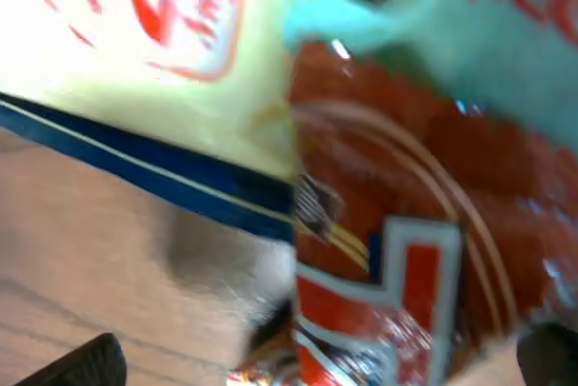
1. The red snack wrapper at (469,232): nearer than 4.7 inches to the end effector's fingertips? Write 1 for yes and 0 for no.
1
